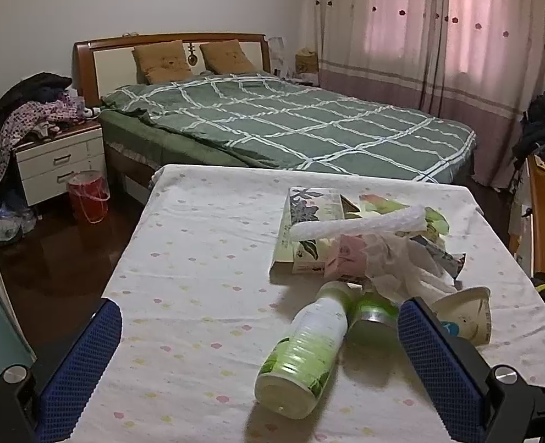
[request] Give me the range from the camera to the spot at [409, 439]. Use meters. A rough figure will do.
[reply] 0.23m from the camera.
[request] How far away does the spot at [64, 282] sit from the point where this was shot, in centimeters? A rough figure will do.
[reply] I'd say 138cm.
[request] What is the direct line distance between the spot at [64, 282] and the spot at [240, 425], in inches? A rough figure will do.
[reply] approx 59in
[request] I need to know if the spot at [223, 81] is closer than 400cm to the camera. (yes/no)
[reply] Yes
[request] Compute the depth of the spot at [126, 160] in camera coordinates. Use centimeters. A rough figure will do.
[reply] That's 180cm.
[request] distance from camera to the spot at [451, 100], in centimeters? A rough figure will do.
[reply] The depth is 270cm.
